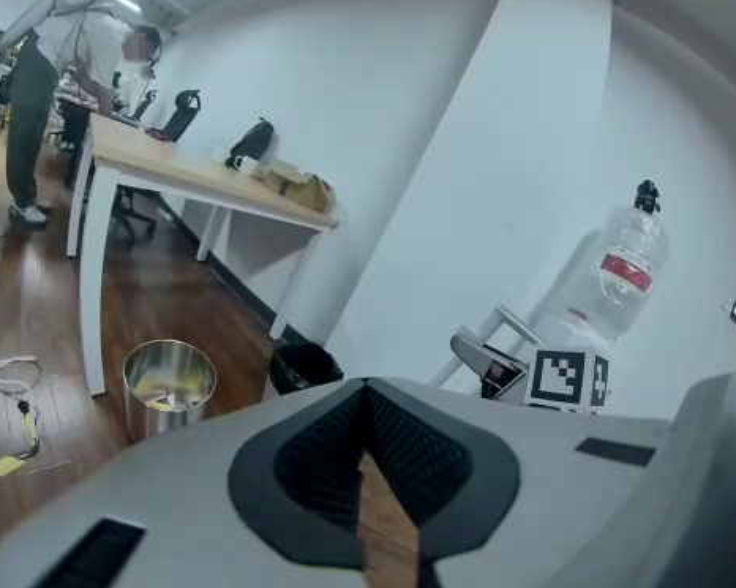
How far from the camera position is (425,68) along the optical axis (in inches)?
34.37

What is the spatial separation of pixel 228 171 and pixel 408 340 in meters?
1.059

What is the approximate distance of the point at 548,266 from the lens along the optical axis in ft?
2.750

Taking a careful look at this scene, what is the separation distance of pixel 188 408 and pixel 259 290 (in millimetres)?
1015

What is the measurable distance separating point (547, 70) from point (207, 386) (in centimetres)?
157.0

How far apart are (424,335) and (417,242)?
0.325 meters

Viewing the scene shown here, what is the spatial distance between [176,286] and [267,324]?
59.7 cm

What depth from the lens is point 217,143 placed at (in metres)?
1.499

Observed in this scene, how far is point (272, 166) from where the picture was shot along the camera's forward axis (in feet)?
3.115

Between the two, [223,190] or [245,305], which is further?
[245,305]

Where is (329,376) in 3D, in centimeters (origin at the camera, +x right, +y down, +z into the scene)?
(-14.9, 32.4, 91.4)

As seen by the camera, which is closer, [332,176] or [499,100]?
[499,100]

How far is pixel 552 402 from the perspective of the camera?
0.203m

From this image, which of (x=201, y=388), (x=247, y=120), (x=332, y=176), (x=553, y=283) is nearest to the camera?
(x=201, y=388)

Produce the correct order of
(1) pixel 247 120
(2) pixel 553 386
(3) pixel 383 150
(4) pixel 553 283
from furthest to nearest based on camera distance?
(1) pixel 247 120 → (3) pixel 383 150 → (4) pixel 553 283 → (2) pixel 553 386

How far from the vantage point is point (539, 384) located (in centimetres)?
21.7

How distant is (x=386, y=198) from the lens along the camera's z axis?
1.053 m

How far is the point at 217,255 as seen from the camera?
5.109 feet

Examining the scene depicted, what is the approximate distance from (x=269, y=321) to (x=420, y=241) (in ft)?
3.416

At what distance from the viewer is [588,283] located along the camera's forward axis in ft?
2.141

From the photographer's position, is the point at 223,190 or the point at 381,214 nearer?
the point at 223,190

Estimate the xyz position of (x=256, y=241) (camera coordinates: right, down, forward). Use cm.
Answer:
(-70.2, -31.8, 138.5)

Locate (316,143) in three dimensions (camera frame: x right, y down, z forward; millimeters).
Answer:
(-297, -848, 1161)
